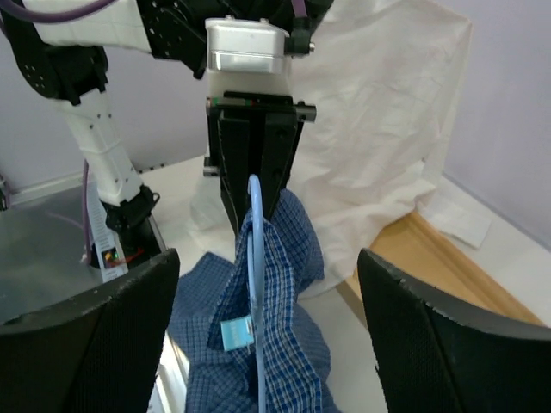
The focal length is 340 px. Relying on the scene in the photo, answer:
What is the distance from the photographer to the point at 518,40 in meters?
0.653

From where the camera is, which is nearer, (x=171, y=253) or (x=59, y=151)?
(x=171, y=253)

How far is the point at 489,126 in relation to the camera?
0.763m

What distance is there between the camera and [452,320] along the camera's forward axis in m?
0.077

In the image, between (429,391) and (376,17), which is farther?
(376,17)

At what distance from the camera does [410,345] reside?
95mm

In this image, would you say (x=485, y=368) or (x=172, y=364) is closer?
(x=485, y=368)

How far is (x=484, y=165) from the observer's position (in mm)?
807

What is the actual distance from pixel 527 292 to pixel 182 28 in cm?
72.9

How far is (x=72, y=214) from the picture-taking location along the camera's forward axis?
76.8 cm

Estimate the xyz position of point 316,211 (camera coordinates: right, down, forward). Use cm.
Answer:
(8.1, 0.4, 66.7)

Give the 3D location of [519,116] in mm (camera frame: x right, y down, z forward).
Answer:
(512, -195, 699)

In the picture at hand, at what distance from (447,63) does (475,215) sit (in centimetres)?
37.8

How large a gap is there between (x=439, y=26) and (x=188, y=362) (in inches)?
26.06

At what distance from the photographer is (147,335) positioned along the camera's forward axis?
11.2 cm

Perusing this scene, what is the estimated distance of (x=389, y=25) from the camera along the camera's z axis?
48.2 cm

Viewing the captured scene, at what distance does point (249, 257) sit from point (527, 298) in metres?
0.637

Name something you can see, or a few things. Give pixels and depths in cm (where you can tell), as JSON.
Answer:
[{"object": "hanger", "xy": [256, 224]}, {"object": "shirt", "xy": [293, 283], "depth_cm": 24.3}]
